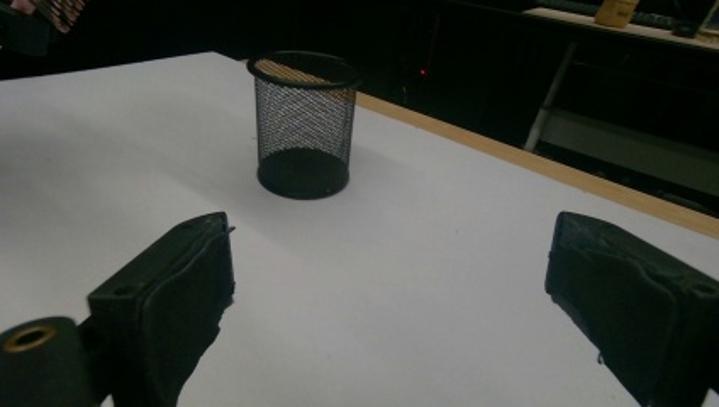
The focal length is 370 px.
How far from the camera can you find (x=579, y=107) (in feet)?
5.032

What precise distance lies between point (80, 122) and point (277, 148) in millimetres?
234

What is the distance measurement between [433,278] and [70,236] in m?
0.244

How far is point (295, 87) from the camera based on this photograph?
0.251 metres

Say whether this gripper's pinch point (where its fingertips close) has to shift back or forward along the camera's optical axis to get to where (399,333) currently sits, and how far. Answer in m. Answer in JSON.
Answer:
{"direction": "forward", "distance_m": 0.100}

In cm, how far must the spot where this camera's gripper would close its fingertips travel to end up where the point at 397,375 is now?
11.5

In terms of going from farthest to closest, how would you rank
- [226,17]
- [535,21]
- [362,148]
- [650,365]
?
[226,17] → [535,21] → [362,148] → [650,365]

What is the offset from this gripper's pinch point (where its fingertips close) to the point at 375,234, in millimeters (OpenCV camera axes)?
(4, 17, 170)

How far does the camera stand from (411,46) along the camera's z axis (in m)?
1.845

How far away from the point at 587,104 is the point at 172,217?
1.703 m

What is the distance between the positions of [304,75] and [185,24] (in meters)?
1.198

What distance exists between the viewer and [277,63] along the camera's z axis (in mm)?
300

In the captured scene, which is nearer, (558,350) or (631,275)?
(631,275)

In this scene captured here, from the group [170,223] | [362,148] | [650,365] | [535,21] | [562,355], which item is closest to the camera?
[650,365]

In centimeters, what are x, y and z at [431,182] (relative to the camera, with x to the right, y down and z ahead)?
(7.1, -2.1, 35.8)

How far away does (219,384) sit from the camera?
0.177m

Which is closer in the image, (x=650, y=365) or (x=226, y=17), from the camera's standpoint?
(x=650, y=365)

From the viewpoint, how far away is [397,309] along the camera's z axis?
0.743ft

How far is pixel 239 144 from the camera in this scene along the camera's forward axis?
37.4cm

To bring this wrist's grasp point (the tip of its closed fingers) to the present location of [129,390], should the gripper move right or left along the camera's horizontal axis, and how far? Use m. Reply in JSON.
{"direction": "left", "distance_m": 0.047}

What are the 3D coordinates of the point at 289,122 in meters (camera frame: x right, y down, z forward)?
(-0.051, -0.059, 0.271)

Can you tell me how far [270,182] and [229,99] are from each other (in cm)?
21.8

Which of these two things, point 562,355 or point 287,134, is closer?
point 562,355

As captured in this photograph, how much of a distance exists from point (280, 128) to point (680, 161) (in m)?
1.711

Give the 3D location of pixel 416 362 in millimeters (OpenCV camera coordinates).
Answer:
(31, 86, 199)

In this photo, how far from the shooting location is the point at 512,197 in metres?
0.352

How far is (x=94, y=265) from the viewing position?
0.225 meters
